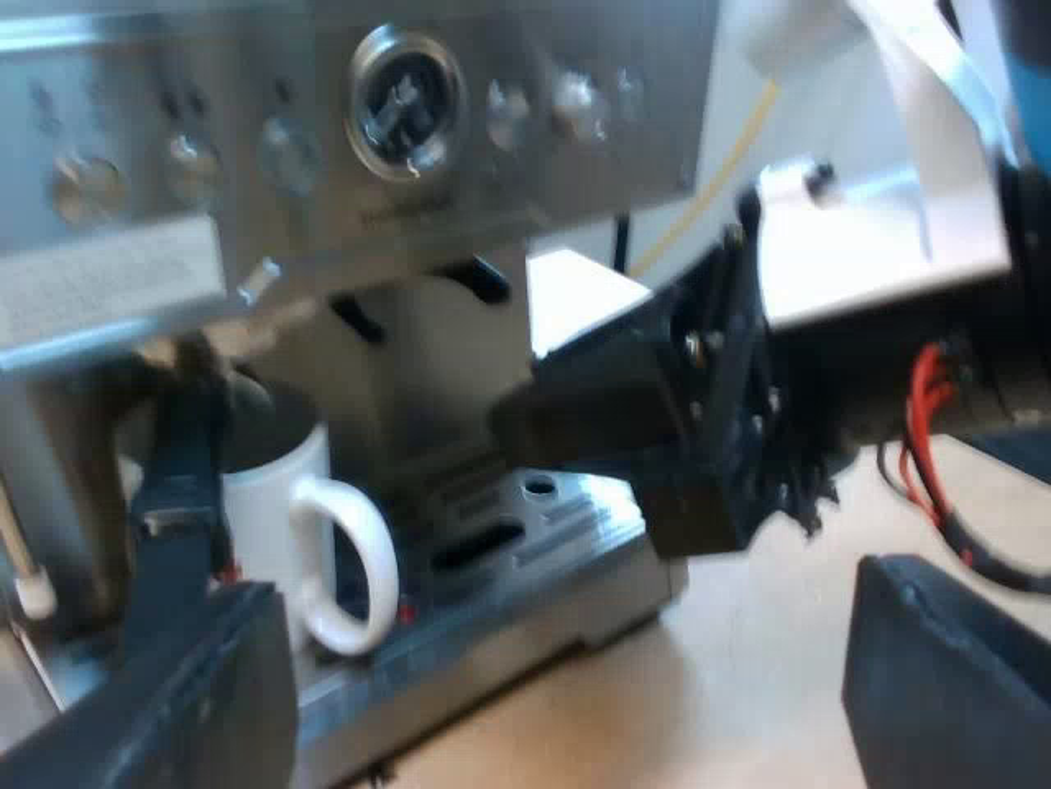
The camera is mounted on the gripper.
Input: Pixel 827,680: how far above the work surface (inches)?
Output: Its height is 0.0 inches.
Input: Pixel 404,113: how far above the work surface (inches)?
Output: Its height is 11.2 inches.
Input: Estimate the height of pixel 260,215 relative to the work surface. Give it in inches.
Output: It's 10.3 inches up.
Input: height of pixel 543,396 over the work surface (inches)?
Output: It's 9.4 inches up.
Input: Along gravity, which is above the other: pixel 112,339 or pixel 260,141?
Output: It's pixel 260,141.
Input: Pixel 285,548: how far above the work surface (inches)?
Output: Its height is 4.5 inches.
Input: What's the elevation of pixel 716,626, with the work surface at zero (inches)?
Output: Its height is 0.0 inches.
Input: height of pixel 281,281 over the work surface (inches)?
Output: Its height is 9.4 inches.
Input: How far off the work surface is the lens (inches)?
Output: The camera is at 14.8 inches.
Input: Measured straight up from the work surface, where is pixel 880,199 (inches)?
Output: Its height is 12.1 inches.
